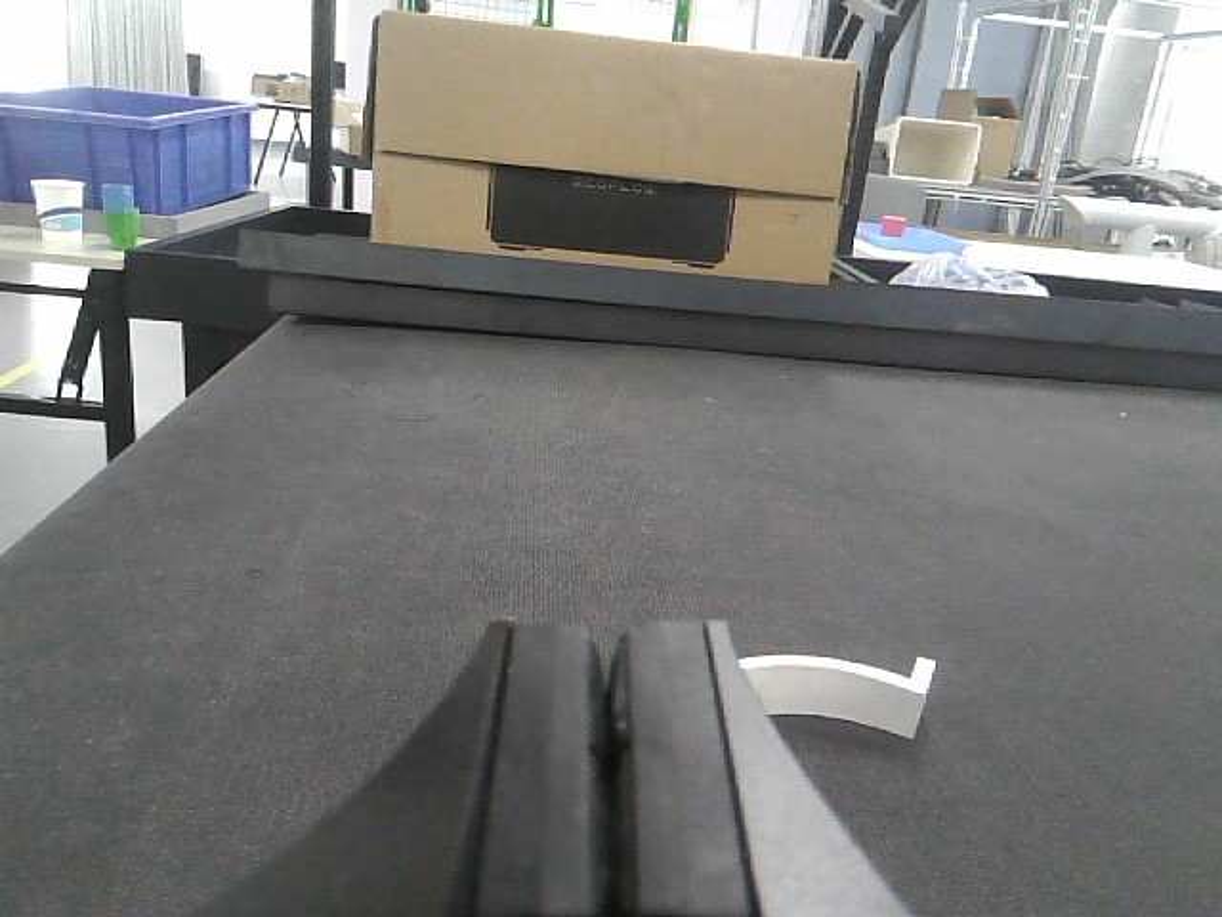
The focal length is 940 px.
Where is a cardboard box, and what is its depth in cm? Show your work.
Position in the image: (611, 165)
Edge pixels: (372, 126), (843, 174)
Apparent size = sqrt((843 - 372)**2 + (174 - 126)**2) = 473 px
True size ~ 46.4 cm
Depth = focal length * true size / apparent size = 940 * 46.4 / 473 = 92.2 cm
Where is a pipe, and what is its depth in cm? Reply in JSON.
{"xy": [842, 682], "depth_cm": 37.8}
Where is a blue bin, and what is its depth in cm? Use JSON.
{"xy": [123, 148], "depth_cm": 138.3}
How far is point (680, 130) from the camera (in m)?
0.908
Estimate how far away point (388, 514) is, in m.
0.530
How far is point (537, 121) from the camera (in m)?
0.897
